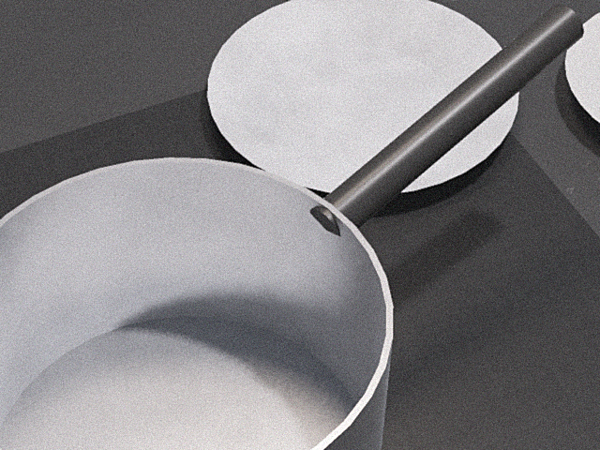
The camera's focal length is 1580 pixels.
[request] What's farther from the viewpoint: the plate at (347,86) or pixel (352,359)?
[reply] The plate at (347,86)
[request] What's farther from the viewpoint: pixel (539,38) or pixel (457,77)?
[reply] Pixel (457,77)
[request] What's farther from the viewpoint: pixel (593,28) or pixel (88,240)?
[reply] Pixel (593,28)
